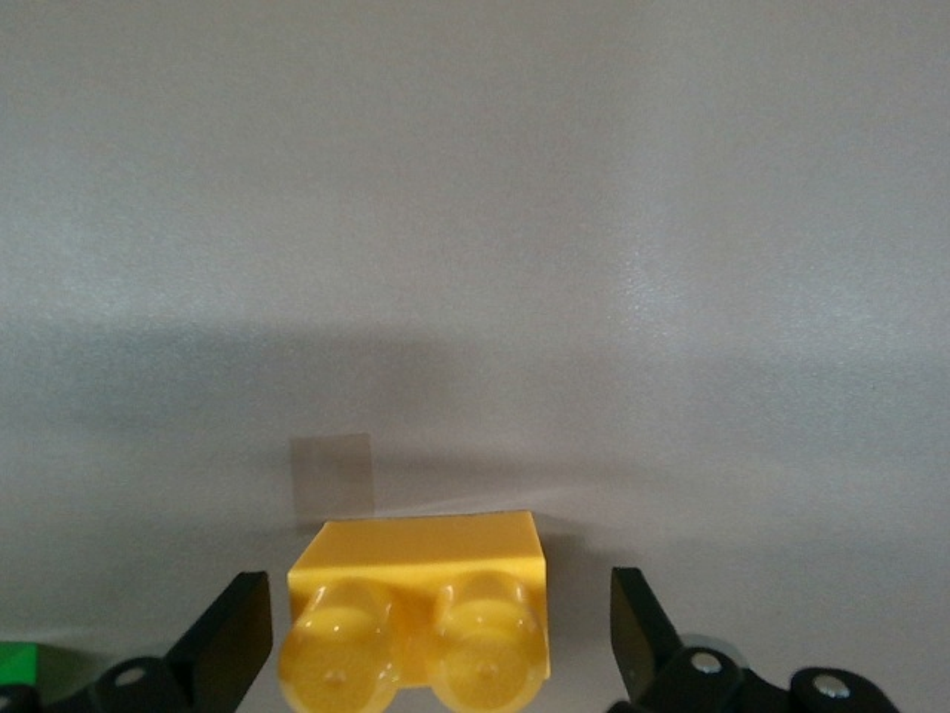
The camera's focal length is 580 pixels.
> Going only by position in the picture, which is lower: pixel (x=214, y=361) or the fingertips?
The fingertips
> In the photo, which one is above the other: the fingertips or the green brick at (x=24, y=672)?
The fingertips
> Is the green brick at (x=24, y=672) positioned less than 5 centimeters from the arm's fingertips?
No
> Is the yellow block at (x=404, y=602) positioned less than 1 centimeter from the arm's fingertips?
No
